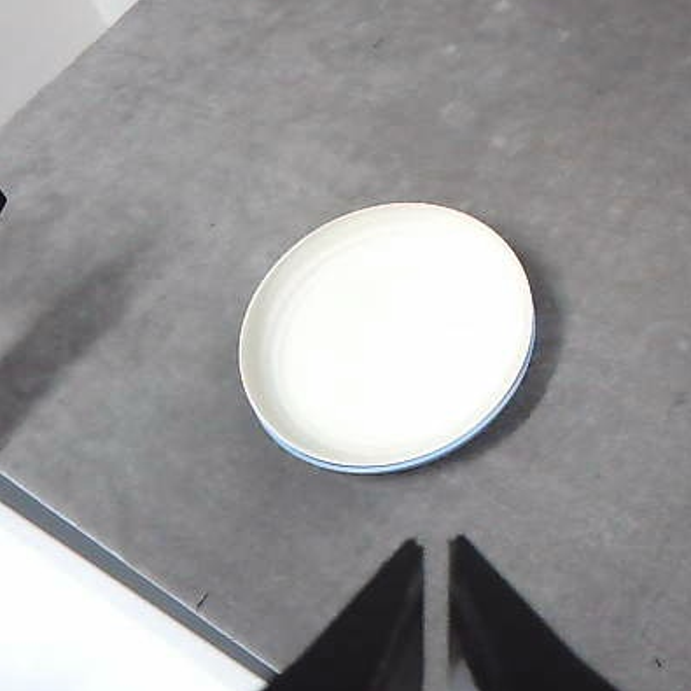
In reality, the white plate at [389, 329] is 20 centimetres wide.
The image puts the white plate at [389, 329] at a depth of 55 centimetres.
